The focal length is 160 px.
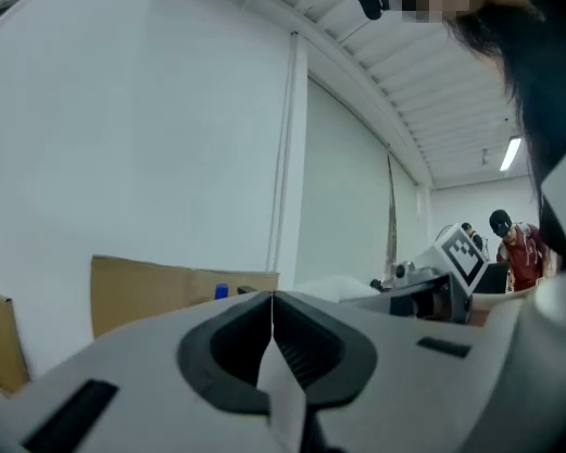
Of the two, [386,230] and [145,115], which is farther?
[386,230]

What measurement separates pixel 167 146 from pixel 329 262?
3.662 feet

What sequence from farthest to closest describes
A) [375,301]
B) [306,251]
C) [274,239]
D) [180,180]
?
[306,251] > [274,239] > [180,180] > [375,301]

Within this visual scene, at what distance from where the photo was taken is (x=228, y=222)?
1.774 feet

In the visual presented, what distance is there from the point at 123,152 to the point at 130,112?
152 mm

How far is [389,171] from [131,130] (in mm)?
2575

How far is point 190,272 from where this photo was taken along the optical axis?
44.0cm

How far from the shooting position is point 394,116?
62.15 inches

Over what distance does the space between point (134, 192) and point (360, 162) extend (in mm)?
1708

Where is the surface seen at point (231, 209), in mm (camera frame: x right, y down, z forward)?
(-178, -60, 547)

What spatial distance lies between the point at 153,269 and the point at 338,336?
0.51 metres

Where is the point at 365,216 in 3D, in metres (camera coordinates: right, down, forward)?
(0.784, -0.084, 1.472)

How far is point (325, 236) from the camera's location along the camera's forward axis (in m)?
1.10

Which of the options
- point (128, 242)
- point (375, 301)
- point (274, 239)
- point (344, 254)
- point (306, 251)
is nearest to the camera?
point (375, 301)

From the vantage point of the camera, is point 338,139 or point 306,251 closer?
point 306,251

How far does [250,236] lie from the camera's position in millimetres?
589

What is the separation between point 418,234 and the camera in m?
2.82

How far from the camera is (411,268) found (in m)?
0.17

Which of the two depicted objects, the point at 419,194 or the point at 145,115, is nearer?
the point at 145,115

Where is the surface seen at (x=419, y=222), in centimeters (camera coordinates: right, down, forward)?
(279.7, -3.5, 283.6)

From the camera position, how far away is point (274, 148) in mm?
663

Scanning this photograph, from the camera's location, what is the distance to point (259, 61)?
2.024 ft

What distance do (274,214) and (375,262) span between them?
1.48 metres
